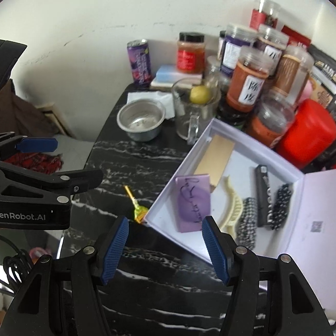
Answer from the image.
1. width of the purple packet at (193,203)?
Approximately 5.2 centimeters
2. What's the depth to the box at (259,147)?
Approximately 26.2 centimeters
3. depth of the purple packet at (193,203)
Approximately 23.5 centimeters
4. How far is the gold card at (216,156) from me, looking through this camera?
Approximately 26.5 centimeters
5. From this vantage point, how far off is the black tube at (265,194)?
Approximately 24.6 centimeters
